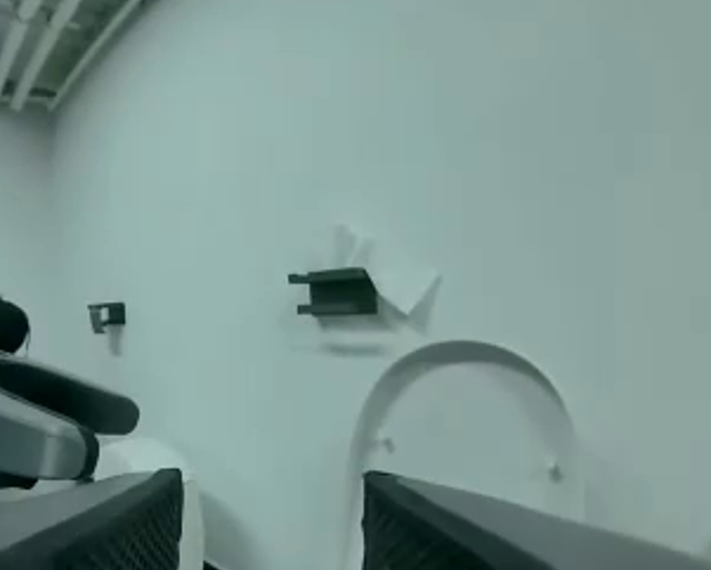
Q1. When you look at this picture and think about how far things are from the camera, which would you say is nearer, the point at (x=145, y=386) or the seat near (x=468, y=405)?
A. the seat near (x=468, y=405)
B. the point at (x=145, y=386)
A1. A

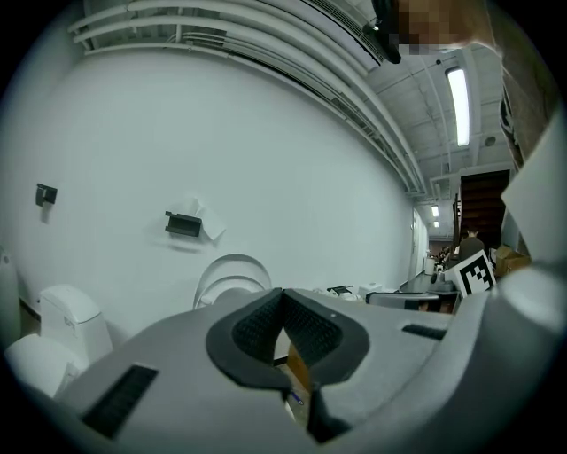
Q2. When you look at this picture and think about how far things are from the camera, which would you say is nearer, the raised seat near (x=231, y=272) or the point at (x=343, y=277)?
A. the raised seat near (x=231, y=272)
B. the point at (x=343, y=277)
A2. A

